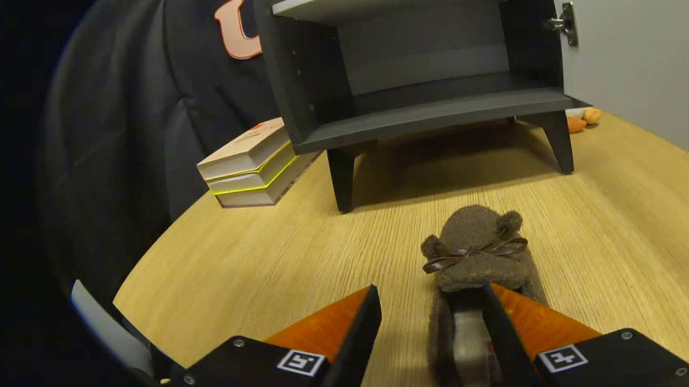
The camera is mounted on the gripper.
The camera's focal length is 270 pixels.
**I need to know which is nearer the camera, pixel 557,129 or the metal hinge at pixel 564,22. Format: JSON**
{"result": "metal hinge at pixel 564,22"}

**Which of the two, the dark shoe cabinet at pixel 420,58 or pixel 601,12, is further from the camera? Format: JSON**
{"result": "dark shoe cabinet at pixel 420,58"}

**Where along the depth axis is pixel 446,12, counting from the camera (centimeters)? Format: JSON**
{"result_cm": 37.0}

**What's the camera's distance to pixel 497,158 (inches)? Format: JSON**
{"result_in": 13.8}

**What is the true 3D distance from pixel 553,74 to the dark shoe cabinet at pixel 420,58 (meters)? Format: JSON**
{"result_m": 0.263}

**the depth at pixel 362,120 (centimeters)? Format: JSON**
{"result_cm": 31.4}

